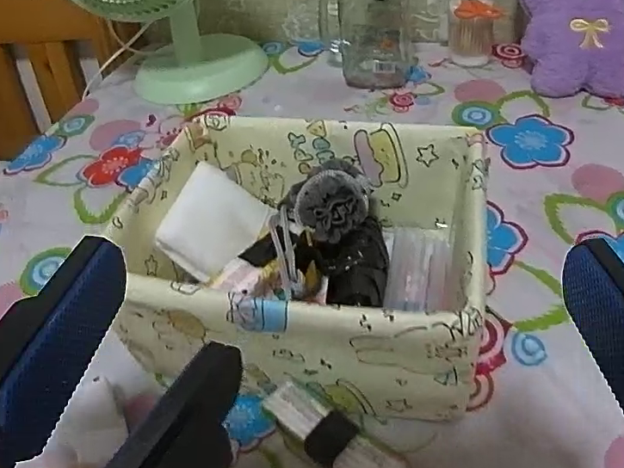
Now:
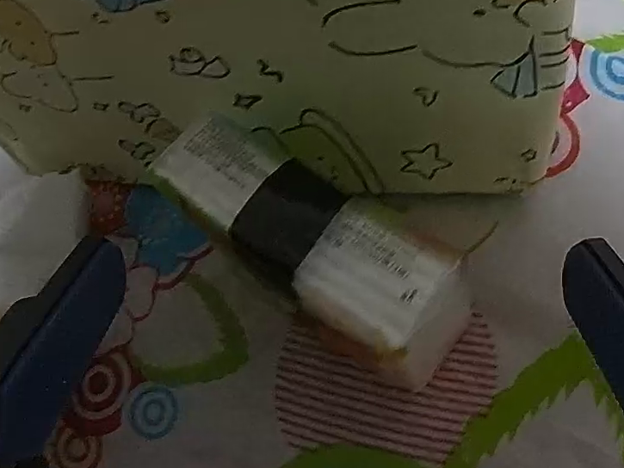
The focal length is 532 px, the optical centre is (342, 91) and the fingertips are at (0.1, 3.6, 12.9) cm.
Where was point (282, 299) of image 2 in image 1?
[319, 466]
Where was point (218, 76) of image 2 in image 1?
[297, 361]
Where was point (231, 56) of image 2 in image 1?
[306, 355]
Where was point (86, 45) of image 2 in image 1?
[226, 337]
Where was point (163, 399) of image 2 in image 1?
out of view
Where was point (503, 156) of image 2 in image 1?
[439, 406]
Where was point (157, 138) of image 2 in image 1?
[252, 376]
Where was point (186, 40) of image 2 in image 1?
[284, 346]
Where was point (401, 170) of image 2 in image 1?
[385, 407]
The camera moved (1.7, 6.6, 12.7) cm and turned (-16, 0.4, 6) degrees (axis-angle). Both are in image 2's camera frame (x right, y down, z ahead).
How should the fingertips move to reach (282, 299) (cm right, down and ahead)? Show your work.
Match in image 1: (319, 466)
Lens distortion: too large to triangulate
Depth by eye ~ 10.9 cm
Right of the camera ~ -1.3 cm
Down from the camera ~ 4.5 cm
Offset = (right, down, depth) - fingertips = (-1.3, 4.5, 10.9) - (0.1, 3.6, 12.9) = (-1.4, 0.9, -2.0) cm
Between the fingers? yes
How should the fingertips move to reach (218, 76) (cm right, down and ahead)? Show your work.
Match in image 1: (297, 361)
Lens distortion: too large to triangulate
Depth by eye ~ 12.6 cm
Right of the camera = (x - centre x) * depth / focal length = (218 - 342) * 12.6 / 532 = -2.9 cm
Down from the camera = (y - centre y) * depth / focal length = (76 - 91) * 12.6 / 532 = -0.4 cm
Offset = (right, down, depth) - fingertips = (-2.9, -0.4, 12.6) - (0.1, 3.6, 12.9) = (-3.0, -4.0, -0.3) cm
Between the fingers? no
